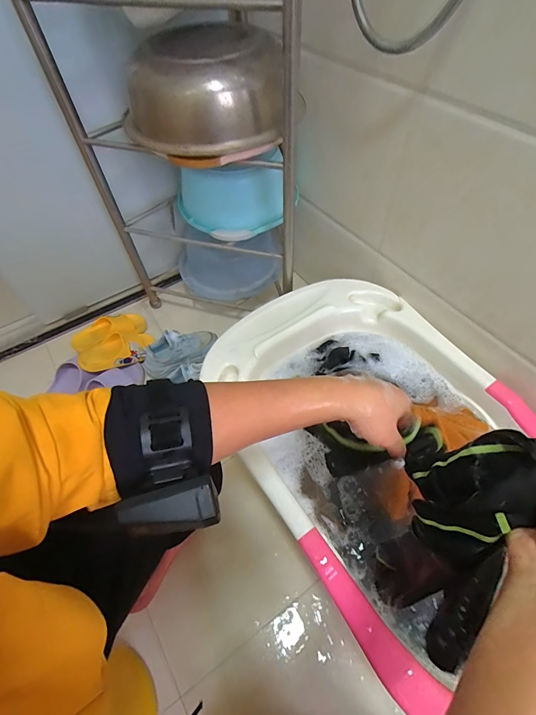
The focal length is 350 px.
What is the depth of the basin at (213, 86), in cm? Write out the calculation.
Edges: (127, 94), (283, 94)
True size ≈ 27.3 cm
Size in pixels = 283 - 127 = 156 px
Depth = focal length × true size / size in pixels = 350 × 27.3 / 156 = 61.2 cm
